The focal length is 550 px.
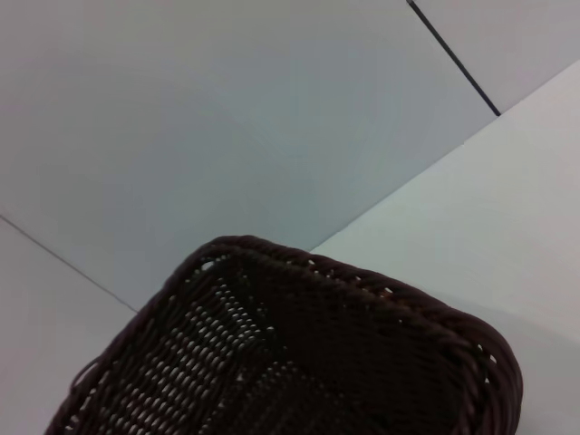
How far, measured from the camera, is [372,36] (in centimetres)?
42.0

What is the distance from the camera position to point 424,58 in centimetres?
43.1

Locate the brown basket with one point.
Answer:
[299,362]

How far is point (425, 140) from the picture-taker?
0.46 m

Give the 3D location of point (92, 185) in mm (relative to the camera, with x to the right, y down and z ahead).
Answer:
(-176, -29, 476)

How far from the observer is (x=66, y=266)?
52.0 cm

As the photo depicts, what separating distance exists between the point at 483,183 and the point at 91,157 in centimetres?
31.6

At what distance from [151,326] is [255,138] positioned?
0.19 meters

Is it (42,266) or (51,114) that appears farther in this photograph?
(42,266)

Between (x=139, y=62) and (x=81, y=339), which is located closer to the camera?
(x=139, y=62)

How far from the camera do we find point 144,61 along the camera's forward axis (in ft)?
1.39

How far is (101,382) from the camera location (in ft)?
1.11

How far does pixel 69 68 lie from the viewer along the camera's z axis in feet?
1.40

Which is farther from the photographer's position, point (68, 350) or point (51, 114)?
point (68, 350)

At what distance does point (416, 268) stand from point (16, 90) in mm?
335

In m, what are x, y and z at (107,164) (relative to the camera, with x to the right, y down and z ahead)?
(-0.160, -0.046, 0.467)

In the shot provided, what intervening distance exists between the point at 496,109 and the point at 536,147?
7.1 centimetres

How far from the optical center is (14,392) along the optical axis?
0.60 metres
